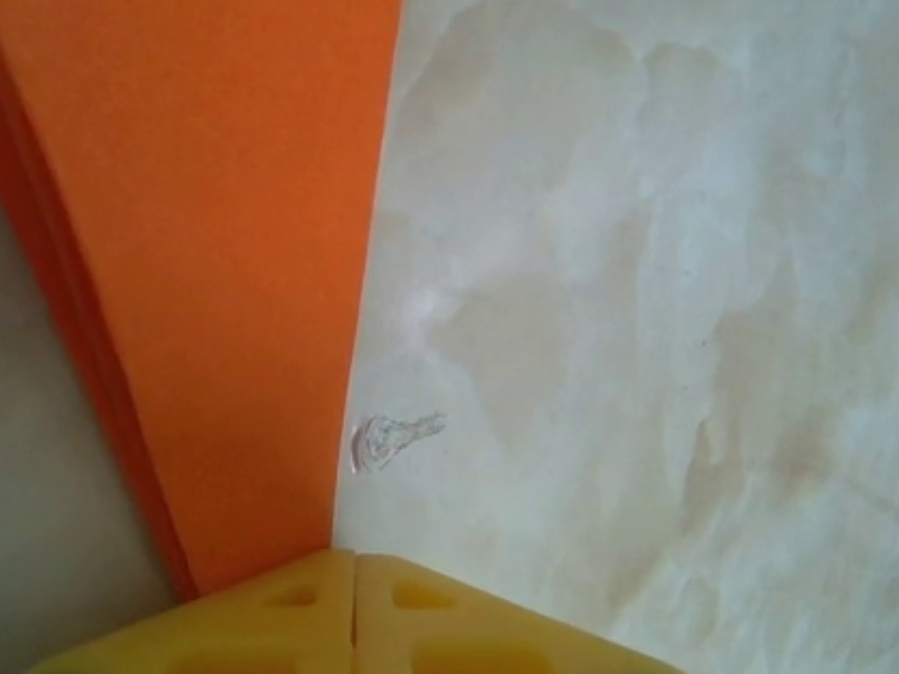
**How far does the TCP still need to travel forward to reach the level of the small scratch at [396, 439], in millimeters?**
Around 10 mm to go.

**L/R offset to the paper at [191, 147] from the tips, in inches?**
Should be 0.5 in left.

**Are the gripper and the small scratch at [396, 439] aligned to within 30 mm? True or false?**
true

